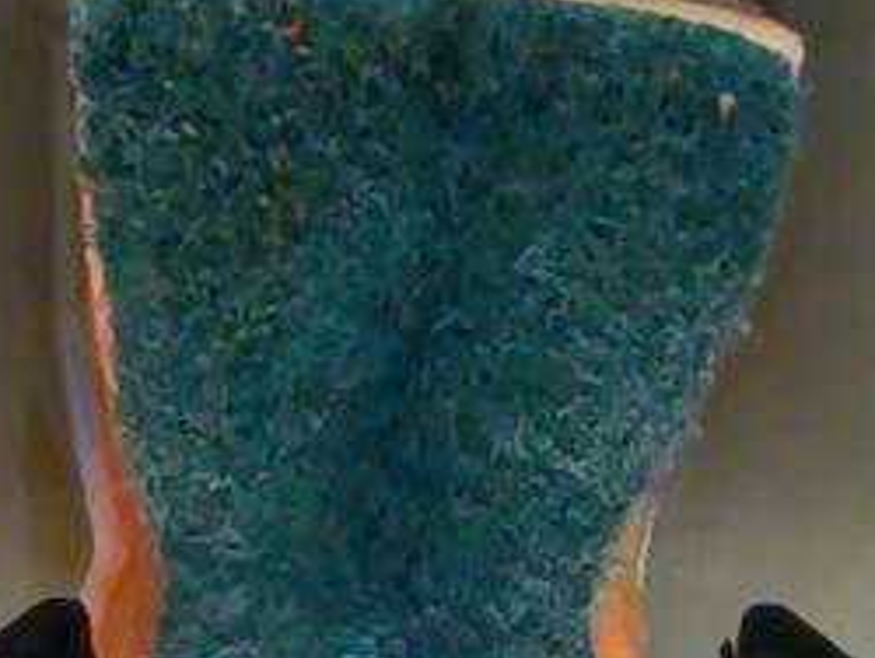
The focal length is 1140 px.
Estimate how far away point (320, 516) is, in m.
0.08
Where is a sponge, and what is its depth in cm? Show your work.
Position in the image: (421, 330)
Edge pixels: (92, 405), (701, 405)
Apparent size = 701 - 92 = 609 px
Actual size: about 4.6 cm
Depth = focal length * actual size / apparent size = 1140 * 4.6 / 609 = 8.6 cm
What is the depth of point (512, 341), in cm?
8.3
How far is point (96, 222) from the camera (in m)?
0.08
